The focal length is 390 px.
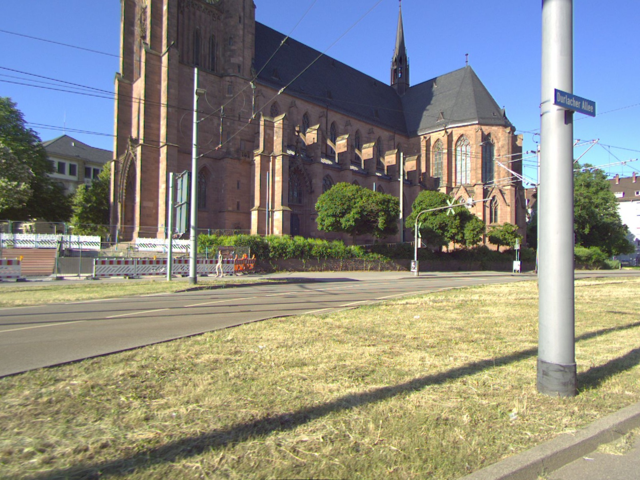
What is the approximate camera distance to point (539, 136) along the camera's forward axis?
13.5 ft

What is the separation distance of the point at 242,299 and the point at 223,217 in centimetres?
3093

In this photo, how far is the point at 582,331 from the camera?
761cm

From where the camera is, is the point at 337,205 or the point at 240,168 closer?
the point at 337,205

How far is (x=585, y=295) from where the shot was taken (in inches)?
665

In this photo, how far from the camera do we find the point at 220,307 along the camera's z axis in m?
10.9

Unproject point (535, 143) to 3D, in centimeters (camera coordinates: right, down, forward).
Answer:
(225, -97, 419)

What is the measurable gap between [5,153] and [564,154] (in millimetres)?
49051

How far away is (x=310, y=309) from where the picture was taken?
10969 mm

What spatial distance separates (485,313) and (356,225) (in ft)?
87.7

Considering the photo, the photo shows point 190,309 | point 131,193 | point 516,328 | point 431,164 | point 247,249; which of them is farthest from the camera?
point 431,164

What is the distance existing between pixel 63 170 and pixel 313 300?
8104 centimetres

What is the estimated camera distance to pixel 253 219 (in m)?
41.4

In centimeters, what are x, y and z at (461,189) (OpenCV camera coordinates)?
(2072, -724, 5865)

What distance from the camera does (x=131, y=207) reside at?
147ft

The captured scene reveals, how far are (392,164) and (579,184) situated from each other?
103 ft

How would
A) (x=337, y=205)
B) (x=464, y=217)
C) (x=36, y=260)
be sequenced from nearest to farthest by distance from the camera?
(x=36, y=260), (x=337, y=205), (x=464, y=217)

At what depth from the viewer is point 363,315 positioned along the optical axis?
1000 cm

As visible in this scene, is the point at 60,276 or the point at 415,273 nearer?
the point at 60,276

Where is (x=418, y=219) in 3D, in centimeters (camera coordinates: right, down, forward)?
(1025, -207, 4146)

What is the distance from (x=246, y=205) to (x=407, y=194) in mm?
26166

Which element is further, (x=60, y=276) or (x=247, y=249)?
(x=247, y=249)

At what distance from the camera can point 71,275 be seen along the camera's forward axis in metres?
21.3
